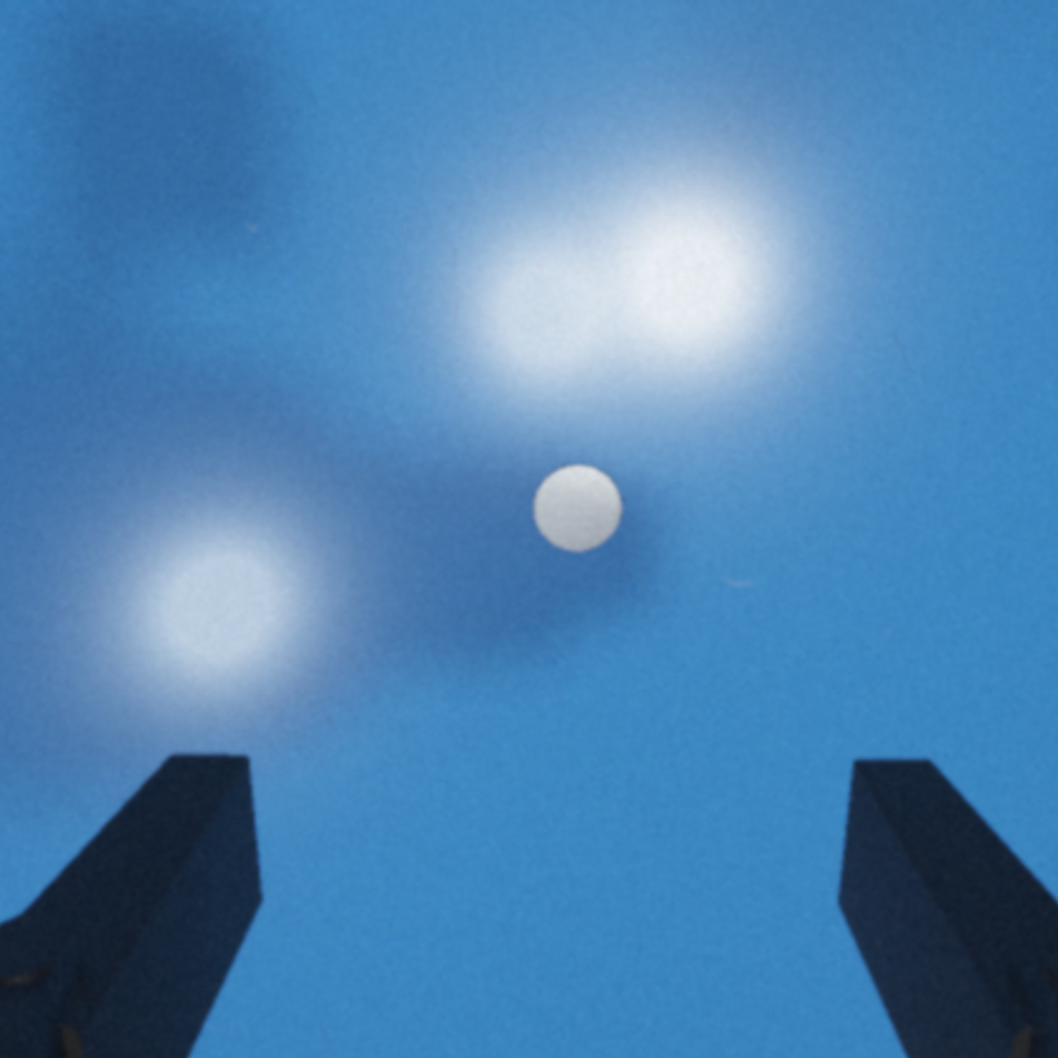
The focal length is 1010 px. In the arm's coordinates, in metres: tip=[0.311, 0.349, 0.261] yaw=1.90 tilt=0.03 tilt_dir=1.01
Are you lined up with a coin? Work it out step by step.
Coin: pixel (577, 507)
Where the gripper would land: (543, 499)
Gap right in the image ≈ 0.010 m
Gap up in the image ≈ -0.002 m
Image right, in the arm's axes = (cos(yaw), sin(yaw)) = (cos(1.90), sin(1.90)) = (-0.323, 0.946)
Image up, in the arm's axes = (-sin(yaw), cos(yaw)) = (-0.946, -0.323)
Move = gap right * image right + gap up * image up = 0.010 * (-0.323, 0.946) + (-0.002) * (-0.946, -0.323) = (-0.001, 0.010) m
New position = tip + move = (0.311, 0.349) + (-0.001, 0.010) = (0.310, 0.359) m
Distance to move = sqrt((-0.001)^2 + 0.010^2) = 0.010 m
Lined up (within 0.02 m)? 0.010 < 0.02, so yes
